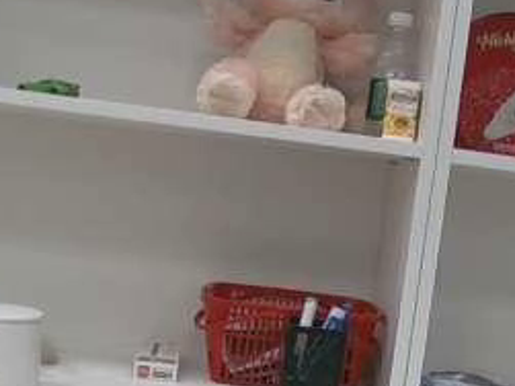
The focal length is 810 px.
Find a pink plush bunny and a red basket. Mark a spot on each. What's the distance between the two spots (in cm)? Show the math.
Pink plush bunny: at (298, 35), depth ≈ 108.7 cm
Red basket: at (243, 319), depth ≈ 105.1 cm
Gap across the image ≈ 38.7 cm
Depth gap = 108.7 − 105.1 = 3.6 cm
Distance = √(gap across the image² + depth gap²) = √(38.7² + 3.6²) = 38.9 cm
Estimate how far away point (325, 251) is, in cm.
123.3
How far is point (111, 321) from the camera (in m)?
1.219
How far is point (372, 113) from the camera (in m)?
1.088
